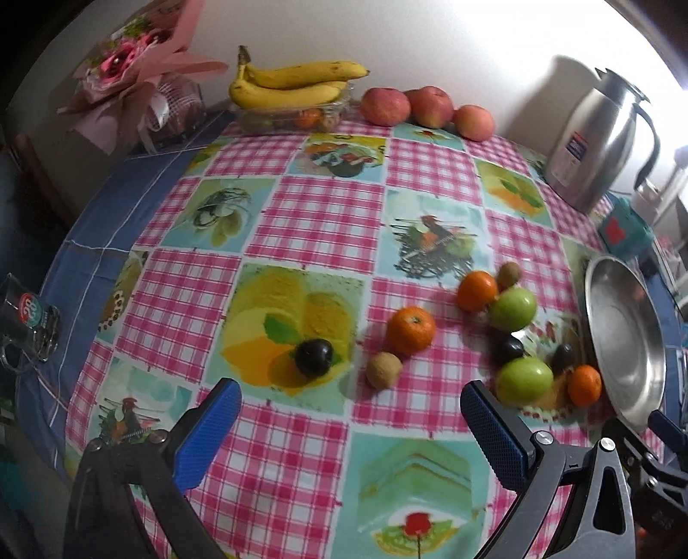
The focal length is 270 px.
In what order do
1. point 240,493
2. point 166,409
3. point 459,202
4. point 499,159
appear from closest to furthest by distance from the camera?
point 240,493
point 166,409
point 459,202
point 499,159

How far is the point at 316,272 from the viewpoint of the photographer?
0.232m

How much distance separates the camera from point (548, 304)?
224 millimetres

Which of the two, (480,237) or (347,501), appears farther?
(480,237)

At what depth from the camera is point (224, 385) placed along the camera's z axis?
9.5cm

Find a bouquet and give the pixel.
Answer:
(138, 78)

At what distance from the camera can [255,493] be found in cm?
14.4

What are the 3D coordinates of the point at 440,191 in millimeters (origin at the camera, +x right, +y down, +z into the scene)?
(110, -134, 284)

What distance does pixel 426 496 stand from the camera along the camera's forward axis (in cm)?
14.9

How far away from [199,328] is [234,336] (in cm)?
3.6

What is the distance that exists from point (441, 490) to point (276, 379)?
15.3 centimetres

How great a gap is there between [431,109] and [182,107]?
1.320 feet

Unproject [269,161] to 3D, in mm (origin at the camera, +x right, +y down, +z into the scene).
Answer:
(-104, -187, 303)

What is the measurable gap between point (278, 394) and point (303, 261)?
0.389ft

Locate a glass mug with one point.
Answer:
(28, 323)

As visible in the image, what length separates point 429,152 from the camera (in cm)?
32.0

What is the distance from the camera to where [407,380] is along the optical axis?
0.632 ft

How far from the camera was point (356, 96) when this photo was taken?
0.377 meters

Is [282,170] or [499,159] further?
[499,159]
